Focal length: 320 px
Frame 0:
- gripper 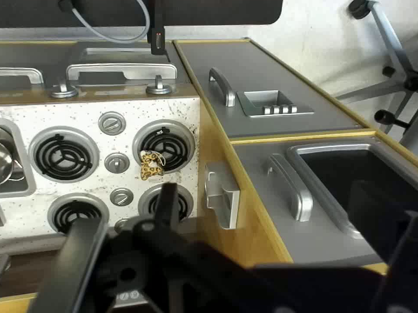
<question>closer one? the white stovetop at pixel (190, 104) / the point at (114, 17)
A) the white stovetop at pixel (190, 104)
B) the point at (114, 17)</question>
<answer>B</answer>
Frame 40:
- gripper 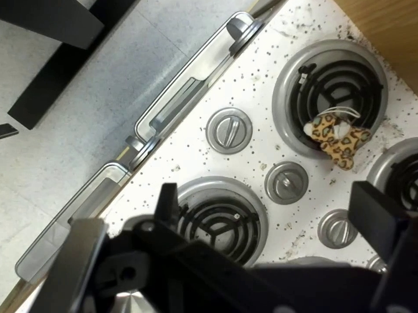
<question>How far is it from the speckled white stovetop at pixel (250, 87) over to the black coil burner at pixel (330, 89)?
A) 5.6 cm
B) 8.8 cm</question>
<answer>B</answer>
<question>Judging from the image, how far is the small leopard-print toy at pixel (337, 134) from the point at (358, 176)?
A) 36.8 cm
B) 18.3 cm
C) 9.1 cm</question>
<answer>C</answer>
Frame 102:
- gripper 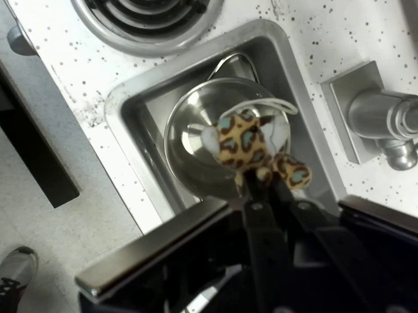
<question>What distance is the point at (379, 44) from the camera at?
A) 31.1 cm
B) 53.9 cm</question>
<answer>A</answer>
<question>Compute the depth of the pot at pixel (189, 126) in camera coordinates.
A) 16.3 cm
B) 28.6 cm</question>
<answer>B</answer>
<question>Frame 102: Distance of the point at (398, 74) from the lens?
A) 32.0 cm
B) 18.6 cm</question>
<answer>A</answer>
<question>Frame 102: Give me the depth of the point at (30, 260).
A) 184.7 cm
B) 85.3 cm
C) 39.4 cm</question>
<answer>B</answer>
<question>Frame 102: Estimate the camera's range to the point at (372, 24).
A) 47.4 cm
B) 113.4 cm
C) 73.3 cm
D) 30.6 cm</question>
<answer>D</answer>
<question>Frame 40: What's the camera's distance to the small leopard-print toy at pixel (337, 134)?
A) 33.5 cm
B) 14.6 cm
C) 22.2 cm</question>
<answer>A</answer>
